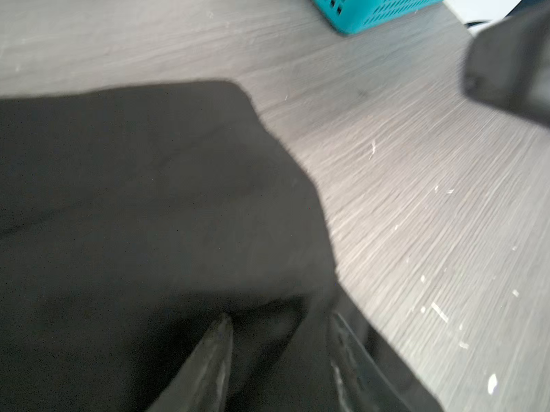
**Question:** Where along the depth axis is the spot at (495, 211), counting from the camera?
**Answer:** About 237 millimeters from the camera.

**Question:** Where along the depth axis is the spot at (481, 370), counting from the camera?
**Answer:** About 176 millimeters from the camera.

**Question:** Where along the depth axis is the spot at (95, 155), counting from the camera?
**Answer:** About 141 millimeters from the camera.

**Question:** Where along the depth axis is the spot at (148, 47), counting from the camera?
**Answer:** About 176 millimeters from the camera.

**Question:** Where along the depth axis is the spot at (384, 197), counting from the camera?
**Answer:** About 199 millimeters from the camera.

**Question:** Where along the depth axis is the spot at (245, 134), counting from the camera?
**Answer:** About 174 millimeters from the camera.

